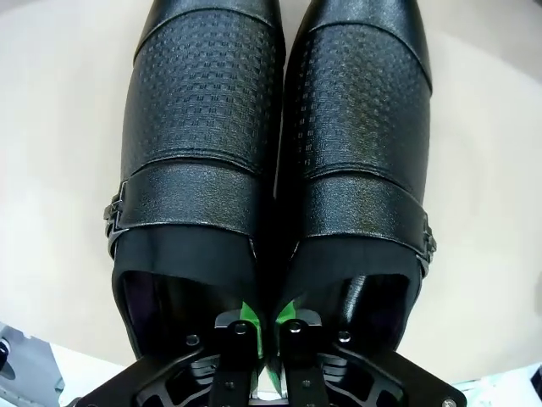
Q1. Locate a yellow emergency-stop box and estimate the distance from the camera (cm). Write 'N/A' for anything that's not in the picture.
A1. N/A

Q2. depth from camera for the tabletop at x=51, y=127
Write 'N/A' for anything that's not in the picture.
A2. The depth is 17.2 centimeters.

